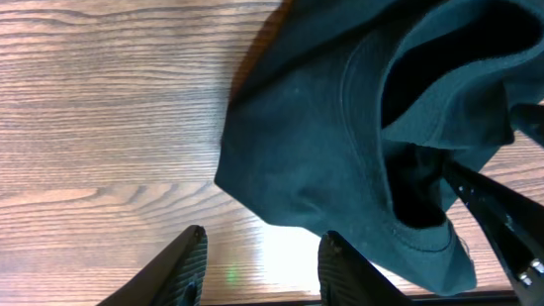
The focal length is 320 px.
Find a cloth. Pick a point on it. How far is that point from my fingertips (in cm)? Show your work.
Where the fingertips would meet: at (262, 242), depth: about 9.5 cm
Cloth: at (427, 39), depth: about 18.6 cm
Forward = object depth - fingertip depth = 18.6 - 9.5 = 9.1 cm
Right of the fingertips: about 9.6 cm
Down from the fingertips: about -8.6 cm
Total distance = sqrt(forward^2 + right^2 + down^2) = sqrt(9.1^2 + 9.6^2 + (-8.6)^2) = 15.8 cm
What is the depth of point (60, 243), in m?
0.34
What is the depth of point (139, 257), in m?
0.35
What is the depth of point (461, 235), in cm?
33.3
